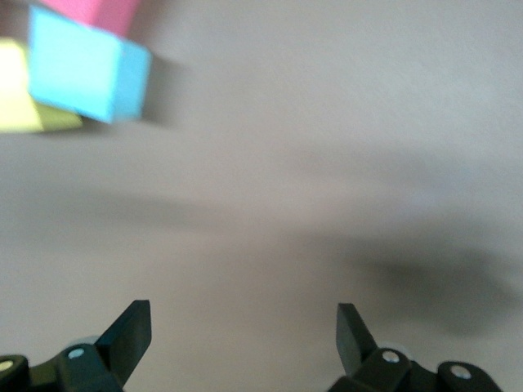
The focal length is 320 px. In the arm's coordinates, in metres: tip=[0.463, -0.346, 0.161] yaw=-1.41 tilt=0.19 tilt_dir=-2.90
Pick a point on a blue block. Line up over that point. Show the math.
Blue block: at (90, 73)
Spot straight below the gripper: (250, 215)
Error right in the picture: about -0.110 m
Error up in the picture: about 0.132 m
Picture right, in the arm's axes = (cos(yaw), sin(yaw)) = (cos(-1.41), sin(-1.41)) = (0.160, -0.987)
Picture up, in the arm's axes = (-sin(yaw), cos(yaw)) = (0.987, 0.160)
Move = error right * picture right + error up * picture up = -0.110 * (0.160, -0.987) + 0.132 * (0.987, 0.160) = (0.113, 0.130) m
Target = tip + move = (0.463, -0.346) + (0.113, 0.130) = (0.576, -0.216) m
Length of the move = sqrt(0.113^2 + 0.130^2) = 0.172 m
Lined up already (within 0.02 m)? 0.172 >= 0.02, so no
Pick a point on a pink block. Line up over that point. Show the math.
Pink block: at (111, 15)
Spot straight below the gripper: (250, 215)
Error right in the picture: about -0.102 m
Error up in the picture: about 0.177 m
Picture right, in the arm's axes = (cos(yaw), sin(yaw)) = (cos(-1.41), sin(-1.41)) = (0.160, -0.987)
Picture up, in the arm's axes = (-sin(yaw), cos(yaw)) = (0.987, 0.160)
Move = error right * picture right + error up * picture up = -0.102 * (0.160, -0.987) + 0.177 * (0.987, 0.160) = (0.158, 0.129) m
Target = tip + move = (0.463, -0.346) + (0.158, 0.129) = (0.621, -0.217) m
Length of the move = sqrt(0.158^2 + 0.129^2) = 0.204 m
Lined up already (within 0.02 m)? 0.204 >= 0.02, so no
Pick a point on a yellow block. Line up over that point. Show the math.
Yellow block: at (22, 114)
Spot straight below the gripper: (250, 215)
Error right in the picture: about -0.166 m
Error up in the picture: about 0.105 m
Picture right, in the arm's axes = (cos(yaw), sin(yaw)) = (cos(-1.41), sin(-1.41)) = (0.160, -0.987)
Picture up, in the arm's axes = (-sin(yaw), cos(yaw)) = (0.987, 0.160)
Move = error right * picture right + error up * picture up = -0.166 * (0.160, -0.987) + 0.105 * (0.987, 0.160) = (0.077, 0.181) m
Target = tip + move = (0.463, -0.346) + (0.077, 0.181) = (0.540, -0.165) m
Length of the move = sqrt(0.077^2 + 0.181^2) = 0.197 m
Lined up already (within 0.02 m)? 0.197 >= 0.02, so no
